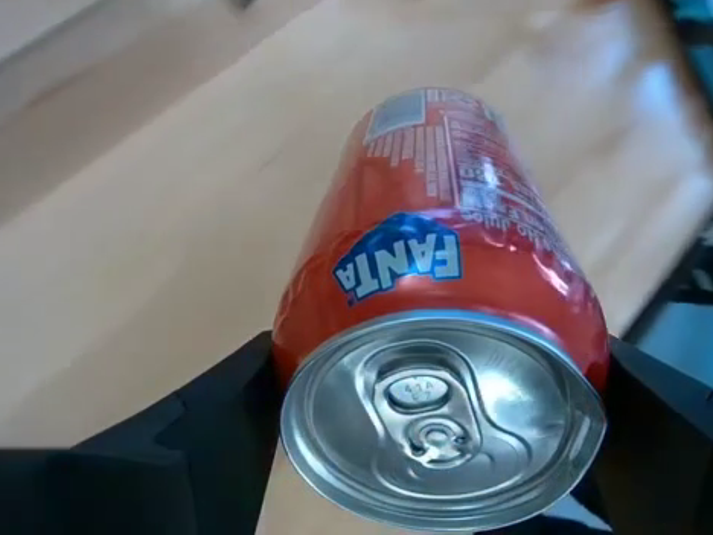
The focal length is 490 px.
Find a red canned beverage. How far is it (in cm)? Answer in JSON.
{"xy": [442, 351], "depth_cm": 7.9}
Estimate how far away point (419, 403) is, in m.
0.083
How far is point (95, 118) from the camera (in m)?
0.340
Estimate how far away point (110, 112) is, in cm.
34.4
